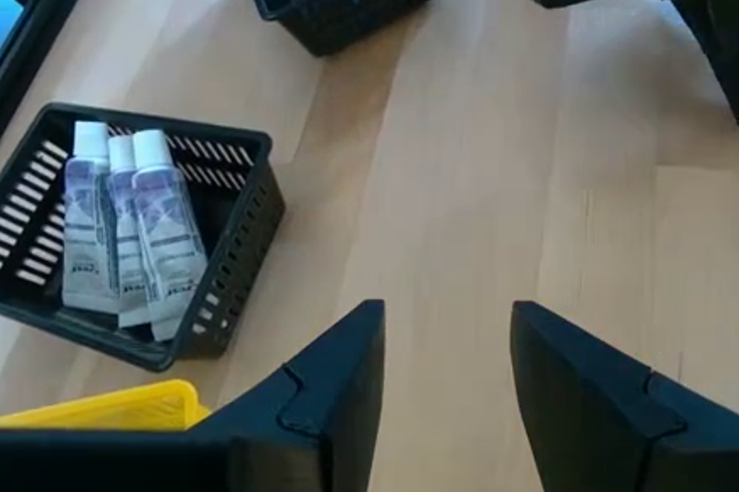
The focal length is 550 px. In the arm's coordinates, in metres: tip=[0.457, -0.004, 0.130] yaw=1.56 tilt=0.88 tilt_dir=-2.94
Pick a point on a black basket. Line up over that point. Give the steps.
Black basket: at (215, 284)
Going straight down, the gripper lands at: (499, 427)
Error right in the image ≈ -0.113 m
Error up in the image ≈ 0.055 m
Image right, in the arm's axes = (cos(yaw), sin(yaw)) = (cos(1.56), sin(1.56)) = (0.011, 1.000)
Image up, in the arm's axes = (-sin(yaw), cos(yaw)) = (-1.000, 0.011)
Move = error right × image right + error up × image up = -0.113 × (0.011, 1.000) + 0.055 × (-1.000, 0.011) = (-0.056, -0.112) m
Goal = tip + move = (0.457, -0.004) + (-0.056, -0.112) = (0.401, -0.116) m
Length of the move = √((-0.056)² + (-0.112)²) = 0.125 m
Lined up to begin with (within 0.02 m)? 0.125 ≥ 0.02, so no
